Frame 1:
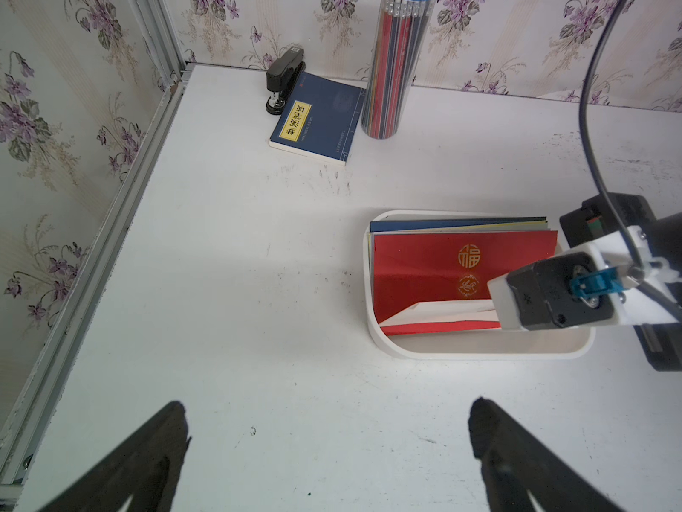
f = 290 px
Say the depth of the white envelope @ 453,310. Its depth is about 0.291 m.
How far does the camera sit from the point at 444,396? Depth: 0.321 m.
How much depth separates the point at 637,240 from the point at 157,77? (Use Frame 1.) 0.364 m, approximately.
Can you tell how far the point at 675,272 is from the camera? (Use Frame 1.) Roughly 0.166 m.
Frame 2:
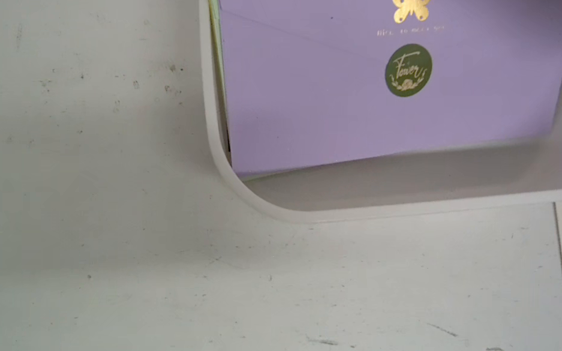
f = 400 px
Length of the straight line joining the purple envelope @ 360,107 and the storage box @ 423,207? Just about 0.065 m.
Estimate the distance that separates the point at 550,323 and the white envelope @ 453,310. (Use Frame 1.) Best guess: 0.153 m.
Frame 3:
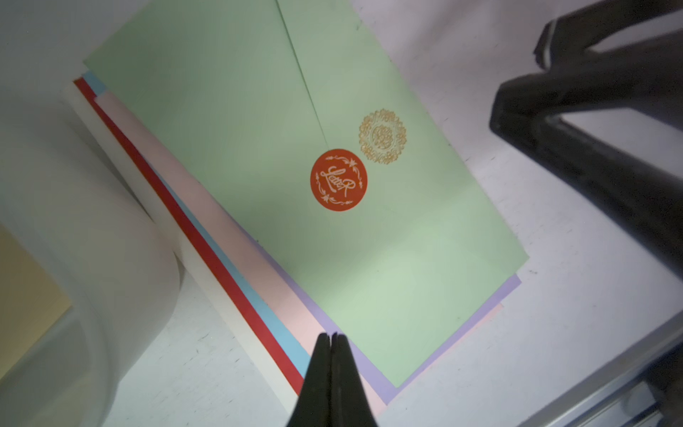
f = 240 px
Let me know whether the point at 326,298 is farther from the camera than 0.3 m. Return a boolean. False
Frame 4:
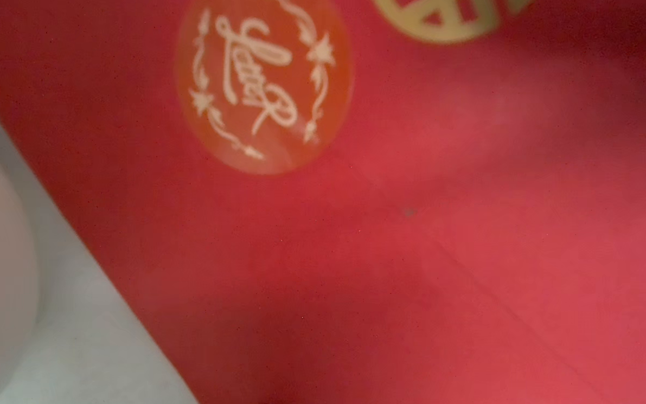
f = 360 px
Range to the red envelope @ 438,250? Close to 0.086 m.
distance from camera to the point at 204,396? Close to 0.087 m.
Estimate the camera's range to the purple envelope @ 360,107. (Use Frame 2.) Roughly 0.244 m.
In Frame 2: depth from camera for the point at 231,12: I'd estimate 0.208 m.
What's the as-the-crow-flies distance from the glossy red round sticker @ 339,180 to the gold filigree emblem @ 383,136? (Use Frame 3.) Around 0.033 m.
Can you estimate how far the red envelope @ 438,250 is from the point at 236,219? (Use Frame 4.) Approximately 0.046 m.
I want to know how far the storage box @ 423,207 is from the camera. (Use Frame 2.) Approximately 0.239 m.
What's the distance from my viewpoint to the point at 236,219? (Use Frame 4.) Close to 0.080 m.
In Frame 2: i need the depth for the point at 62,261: Close to 0.239 m.
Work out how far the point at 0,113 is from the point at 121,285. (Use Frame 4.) Roughly 0.043 m.
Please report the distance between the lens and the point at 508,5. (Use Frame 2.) Approximately 0.240 m.
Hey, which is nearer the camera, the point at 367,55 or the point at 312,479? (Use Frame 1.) The point at 312,479 is closer to the camera.
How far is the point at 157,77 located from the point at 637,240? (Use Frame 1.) They're about 0.705 m apart.
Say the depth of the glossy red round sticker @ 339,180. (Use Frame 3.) It's about 0.134 m away.
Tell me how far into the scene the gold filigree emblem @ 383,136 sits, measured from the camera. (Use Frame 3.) I'd estimate 0.132 m.
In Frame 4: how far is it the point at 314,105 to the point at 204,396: Somewhere around 0.071 m.
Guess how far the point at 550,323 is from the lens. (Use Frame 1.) Its depth is about 0.140 m.
